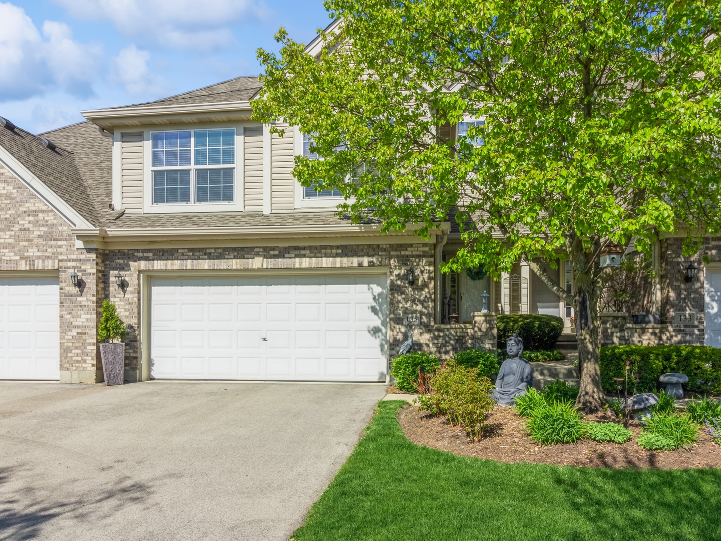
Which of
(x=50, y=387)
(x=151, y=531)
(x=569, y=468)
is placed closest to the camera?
(x=151, y=531)

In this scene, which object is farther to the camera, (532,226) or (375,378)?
(375,378)

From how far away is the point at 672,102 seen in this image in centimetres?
591

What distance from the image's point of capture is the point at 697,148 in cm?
694

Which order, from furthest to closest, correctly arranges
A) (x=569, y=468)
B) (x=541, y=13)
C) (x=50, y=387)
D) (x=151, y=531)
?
(x=50, y=387), (x=541, y=13), (x=569, y=468), (x=151, y=531)

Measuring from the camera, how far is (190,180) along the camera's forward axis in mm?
12468

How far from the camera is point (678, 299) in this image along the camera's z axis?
10.7 metres

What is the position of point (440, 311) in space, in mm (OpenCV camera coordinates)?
(2224, 1147, 14091)

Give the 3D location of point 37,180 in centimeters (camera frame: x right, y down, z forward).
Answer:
(-738, -207, 1178)

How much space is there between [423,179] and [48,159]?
10.9 meters

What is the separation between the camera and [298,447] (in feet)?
22.9

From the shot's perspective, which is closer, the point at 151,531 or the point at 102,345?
the point at 151,531

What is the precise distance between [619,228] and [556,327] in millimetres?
7642

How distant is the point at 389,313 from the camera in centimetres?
1130

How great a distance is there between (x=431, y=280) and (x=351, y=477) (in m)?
6.05

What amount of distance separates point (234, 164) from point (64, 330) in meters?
5.46

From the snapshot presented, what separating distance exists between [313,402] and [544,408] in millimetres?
4457

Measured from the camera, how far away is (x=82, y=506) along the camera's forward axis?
5.22 metres

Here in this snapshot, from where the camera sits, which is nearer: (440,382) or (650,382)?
(440,382)

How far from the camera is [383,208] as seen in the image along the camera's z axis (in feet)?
29.6

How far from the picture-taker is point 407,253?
1120 cm

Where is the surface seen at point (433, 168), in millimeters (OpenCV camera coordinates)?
(1061, -1481, 7367)

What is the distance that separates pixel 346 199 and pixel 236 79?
334 inches
